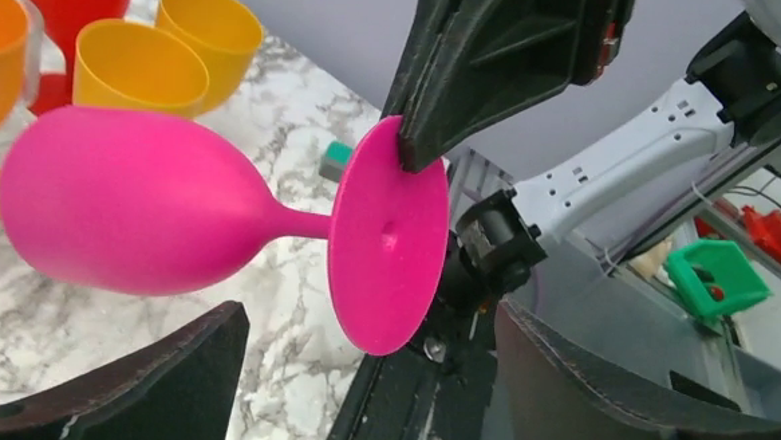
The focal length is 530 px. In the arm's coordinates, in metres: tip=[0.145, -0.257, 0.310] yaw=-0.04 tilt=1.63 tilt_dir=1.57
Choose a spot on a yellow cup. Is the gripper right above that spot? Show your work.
Yellow cup: pixel (212, 22)
Where the gripper would land: (364, 320)
Gap right in the image ≈ -0.101 m
Gap up in the image ≈ 0.372 m
Image right, in the arm's axes = (cos(yaw), sin(yaw)) = (cos(-0.04), sin(-0.04)) = (0.999, -0.040)
Image up, in the arm's axes = (-sin(yaw), cos(yaw)) = (0.040, 0.999)
Move = gap right × image right + gap up × image up = -0.101 × (0.999, -0.040) + 0.372 × (0.040, 0.999) = (-0.086, 0.376) m
Target = tip + move = (0.145, -0.257) + (-0.086, 0.376) = (0.059, 0.119) m
Distance to move = √((-0.086)² + 0.376²) = 0.386 m
Lined up (within 0.02 m)? 0.386 ≥ 0.02, so no
